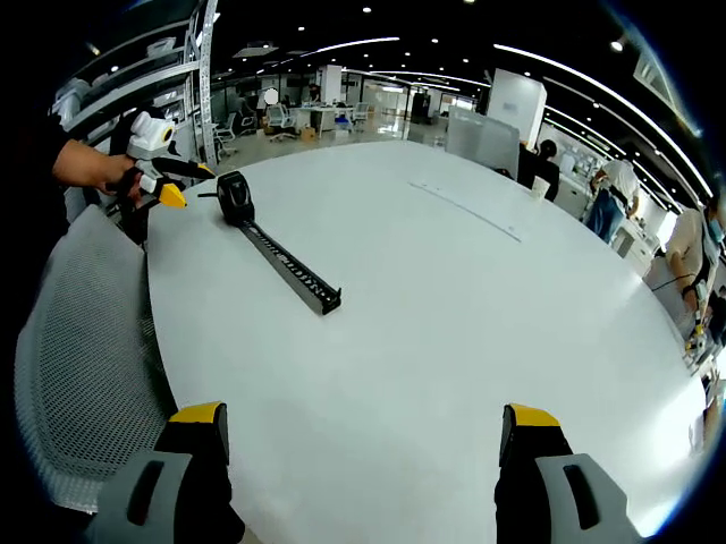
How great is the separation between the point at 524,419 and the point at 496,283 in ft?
0.810

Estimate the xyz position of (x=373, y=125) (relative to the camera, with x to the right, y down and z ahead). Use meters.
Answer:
(0.159, -3.436, 4.221)

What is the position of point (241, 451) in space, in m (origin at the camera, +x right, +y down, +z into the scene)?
(-0.098, 0.129, 0.137)

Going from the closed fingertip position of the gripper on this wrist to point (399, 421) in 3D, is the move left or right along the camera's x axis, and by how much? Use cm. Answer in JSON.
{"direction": "right", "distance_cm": 2.3}

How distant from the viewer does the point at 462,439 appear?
0.159m

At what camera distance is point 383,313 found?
0.245m

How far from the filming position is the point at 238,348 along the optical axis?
0.202 m

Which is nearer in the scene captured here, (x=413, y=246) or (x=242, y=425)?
(x=242, y=425)

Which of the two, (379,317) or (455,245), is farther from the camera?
(455,245)

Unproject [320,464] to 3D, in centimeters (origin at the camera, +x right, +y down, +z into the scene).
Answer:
(-3.4, 13.1, 14.2)

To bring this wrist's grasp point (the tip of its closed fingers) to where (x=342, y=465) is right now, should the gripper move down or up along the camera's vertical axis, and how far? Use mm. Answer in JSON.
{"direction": "down", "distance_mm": 70}

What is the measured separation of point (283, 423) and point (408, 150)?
868 mm

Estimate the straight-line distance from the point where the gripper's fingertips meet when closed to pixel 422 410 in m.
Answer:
0.079

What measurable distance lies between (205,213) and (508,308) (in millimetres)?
525

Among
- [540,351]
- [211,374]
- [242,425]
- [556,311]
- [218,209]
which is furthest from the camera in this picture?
[218,209]

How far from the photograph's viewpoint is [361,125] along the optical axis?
4125 millimetres

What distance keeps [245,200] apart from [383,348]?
0.322 meters

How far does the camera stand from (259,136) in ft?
12.486

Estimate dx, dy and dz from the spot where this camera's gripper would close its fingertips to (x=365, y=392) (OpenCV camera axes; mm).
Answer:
(-4, 26, 61)

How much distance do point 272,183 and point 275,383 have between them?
441mm

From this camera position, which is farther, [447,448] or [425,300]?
[425,300]

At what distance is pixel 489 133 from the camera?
2.967ft

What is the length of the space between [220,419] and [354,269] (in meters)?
0.226

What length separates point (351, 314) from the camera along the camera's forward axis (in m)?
0.241

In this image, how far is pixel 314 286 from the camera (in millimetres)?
252

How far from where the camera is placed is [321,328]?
22.7cm

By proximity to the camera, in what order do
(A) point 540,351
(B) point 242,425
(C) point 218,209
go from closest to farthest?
(B) point 242,425
(A) point 540,351
(C) point 218,209
